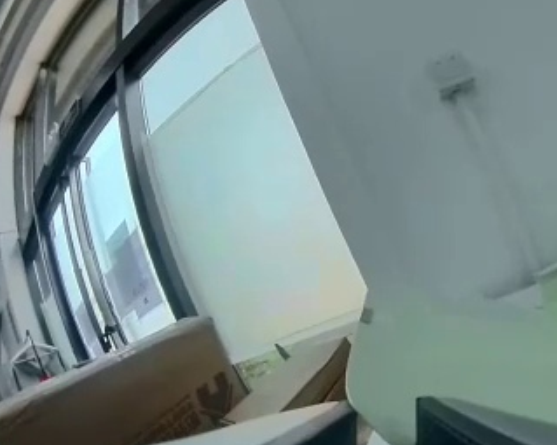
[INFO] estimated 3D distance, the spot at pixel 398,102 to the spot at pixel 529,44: 35.6cm
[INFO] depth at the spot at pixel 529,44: 37.6cm
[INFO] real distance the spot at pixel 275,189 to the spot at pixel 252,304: 50.1cm
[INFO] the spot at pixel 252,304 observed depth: 116.0cm
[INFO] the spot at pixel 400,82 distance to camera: 53.6cm
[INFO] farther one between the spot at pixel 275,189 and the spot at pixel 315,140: The spot at pixel 275,189
